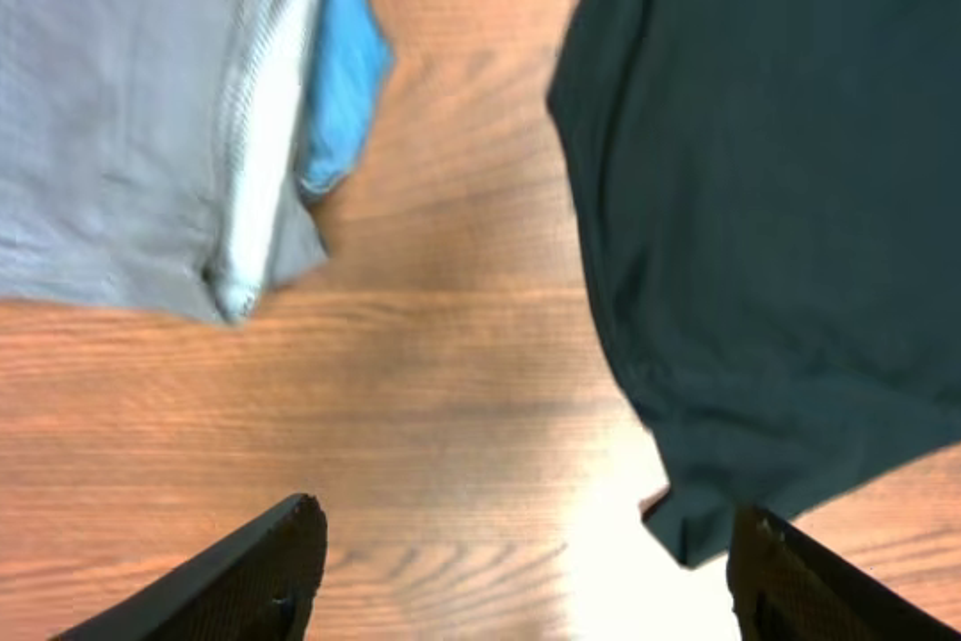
Suppose the image were accidentally flipped left-to-right. On which side of centre would the fabric at (95, 77) then be, left or right?
right
If the robot kept only the right half of the image, would the part of the fabric at (95, 77) still be visible?
no
